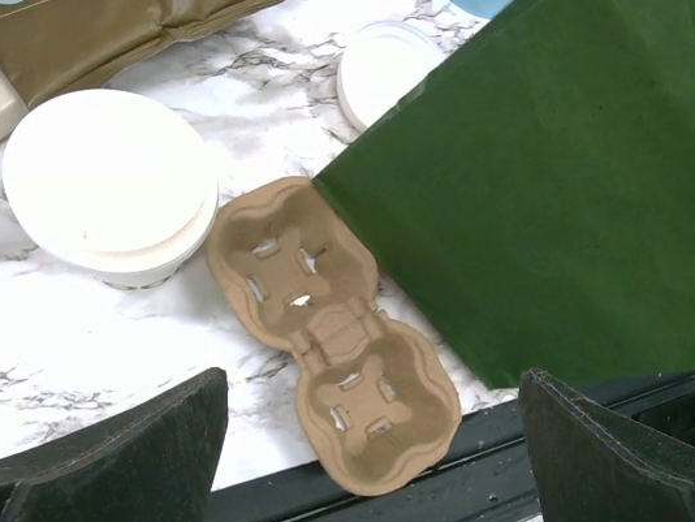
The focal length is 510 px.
sideways move to the green bag at (583,195): Right: 98 millimeters
the white lid at (389,55) offset left or right of the fingertips: Right: 2 millimeters
lens-to-green bag at (583,195) distance: 247 millimeters
the white lid at (389,55) depth: 416 millimeters
